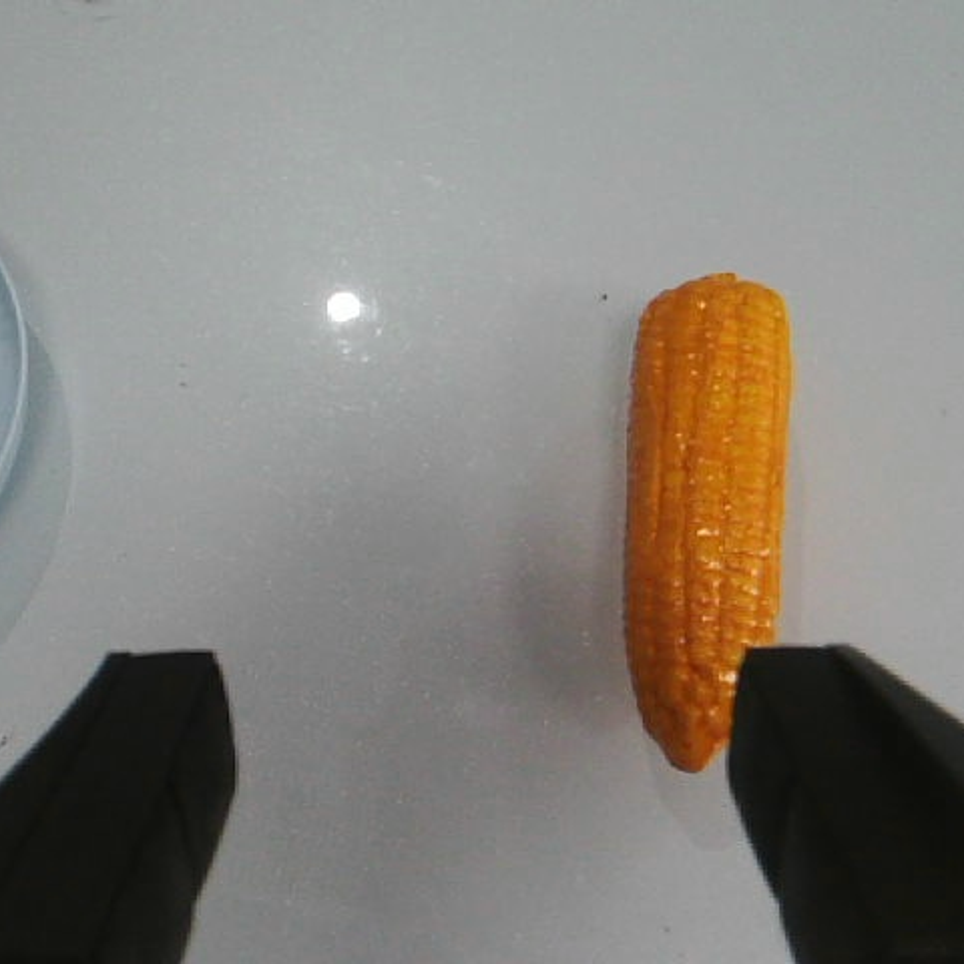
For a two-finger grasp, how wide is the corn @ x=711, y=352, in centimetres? 4.0 centimetres
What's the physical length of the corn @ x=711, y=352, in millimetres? 133 millimetres
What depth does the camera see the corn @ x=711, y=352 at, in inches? 10.5 inches
